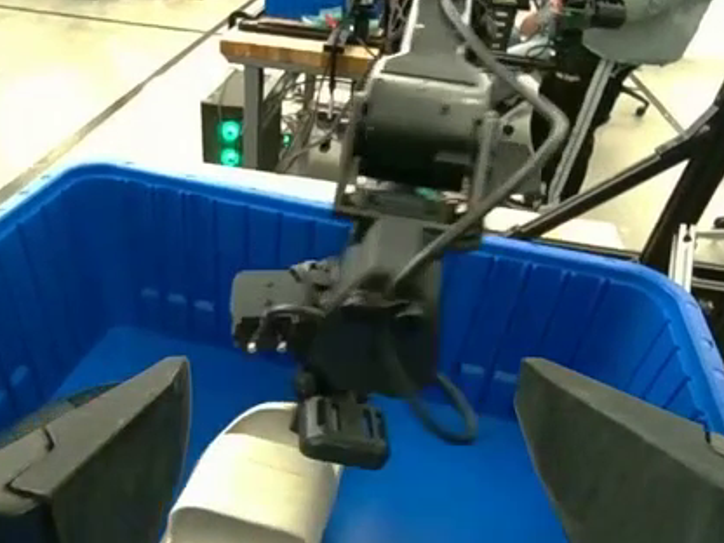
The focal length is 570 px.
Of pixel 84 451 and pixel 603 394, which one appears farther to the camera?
pixel 603 394

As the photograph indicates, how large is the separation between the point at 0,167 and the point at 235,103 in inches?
50.07

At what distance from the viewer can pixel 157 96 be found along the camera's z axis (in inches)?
133.30

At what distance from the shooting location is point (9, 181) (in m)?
2.44

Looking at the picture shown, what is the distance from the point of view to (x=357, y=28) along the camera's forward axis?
1778 millimetres

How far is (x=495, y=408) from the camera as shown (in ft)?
1.49

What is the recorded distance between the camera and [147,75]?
3.65m

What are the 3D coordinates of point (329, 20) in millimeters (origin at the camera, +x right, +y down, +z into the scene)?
(-107, -819, 1856)

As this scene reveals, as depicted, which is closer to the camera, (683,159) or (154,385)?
(154,385)

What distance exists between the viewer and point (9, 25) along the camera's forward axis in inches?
165.19

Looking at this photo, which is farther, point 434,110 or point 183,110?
point 183,110

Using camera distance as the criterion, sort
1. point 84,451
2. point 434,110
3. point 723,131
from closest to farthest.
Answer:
point 84,451, point 434,110, point 723,131

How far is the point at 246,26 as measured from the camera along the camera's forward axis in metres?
1.83

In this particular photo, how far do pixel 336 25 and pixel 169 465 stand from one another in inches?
74.59

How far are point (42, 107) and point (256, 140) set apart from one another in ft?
6.22

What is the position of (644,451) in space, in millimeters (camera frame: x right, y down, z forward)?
(36, 23, 75)

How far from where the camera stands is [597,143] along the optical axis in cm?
340.8

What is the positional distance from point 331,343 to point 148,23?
16.760 ft

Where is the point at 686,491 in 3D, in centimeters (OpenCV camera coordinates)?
(3.8, 2.6, 6.8)

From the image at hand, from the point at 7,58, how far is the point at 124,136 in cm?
150.6

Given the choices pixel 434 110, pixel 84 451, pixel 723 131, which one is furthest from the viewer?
pixel 723 131

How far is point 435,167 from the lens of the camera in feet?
0.99
